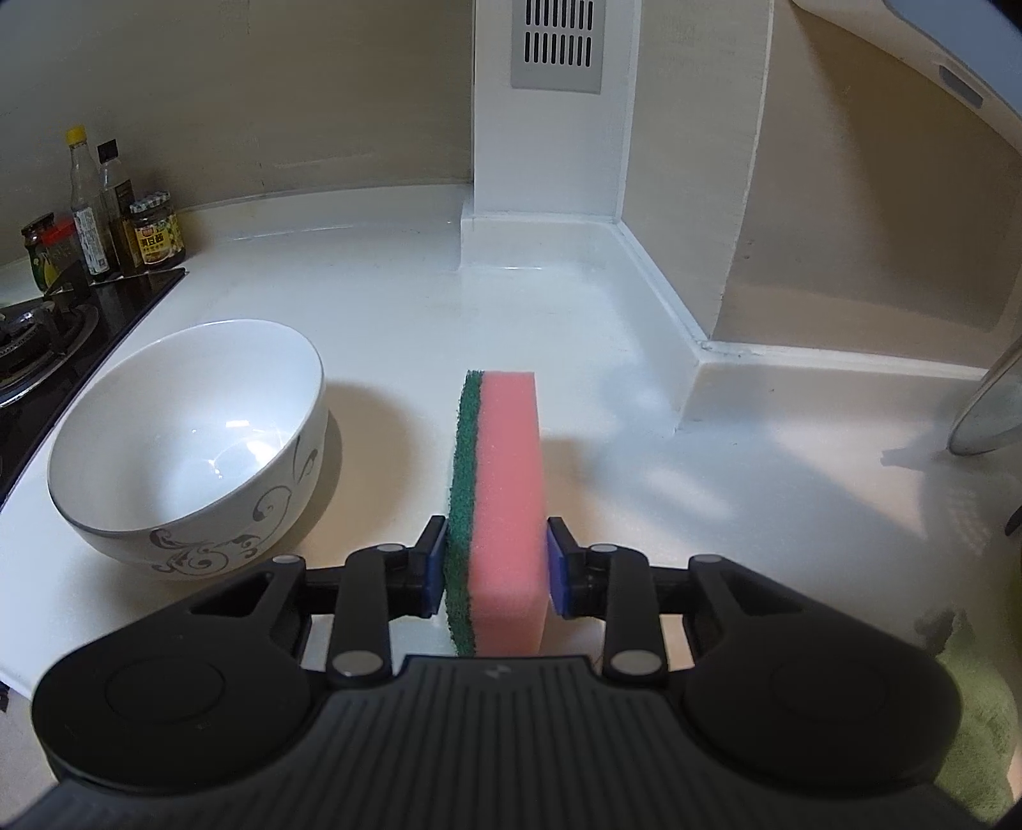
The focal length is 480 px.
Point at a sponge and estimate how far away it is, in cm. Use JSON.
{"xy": [495, 563], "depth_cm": 12.3}
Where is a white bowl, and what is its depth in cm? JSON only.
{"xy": [186, 462], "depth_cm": 24.8}
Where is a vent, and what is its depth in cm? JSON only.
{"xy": [559, 36], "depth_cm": 32.0}
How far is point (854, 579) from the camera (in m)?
0.199
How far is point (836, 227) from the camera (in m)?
0.208
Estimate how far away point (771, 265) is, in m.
0.229
